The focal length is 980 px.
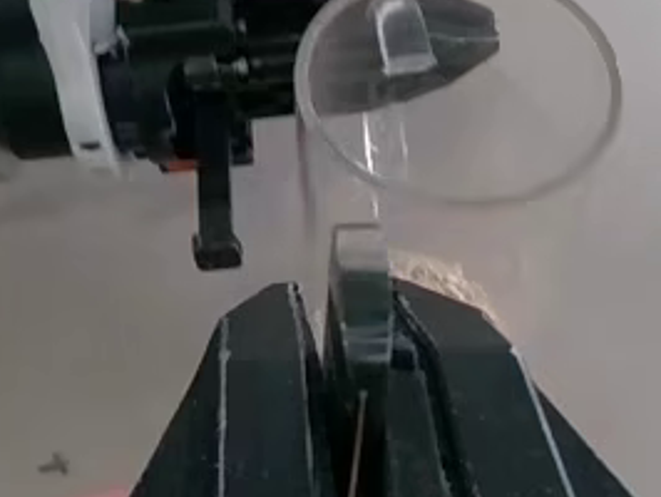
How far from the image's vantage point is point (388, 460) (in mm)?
67

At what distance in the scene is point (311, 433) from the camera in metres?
0.070

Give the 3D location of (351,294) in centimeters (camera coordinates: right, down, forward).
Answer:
(0.1, 0.3, 7.5)

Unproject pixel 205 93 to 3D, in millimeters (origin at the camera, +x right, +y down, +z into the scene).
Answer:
(-32, -40, 252)

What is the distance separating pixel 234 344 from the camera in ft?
0.265

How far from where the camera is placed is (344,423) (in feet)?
0.242

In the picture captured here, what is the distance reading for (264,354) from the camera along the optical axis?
0.079m

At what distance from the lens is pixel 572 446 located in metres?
0.070

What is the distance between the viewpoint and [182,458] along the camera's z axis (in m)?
0.069

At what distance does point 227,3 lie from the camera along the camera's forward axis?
246 millimetres

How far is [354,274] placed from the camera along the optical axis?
3.00 inches
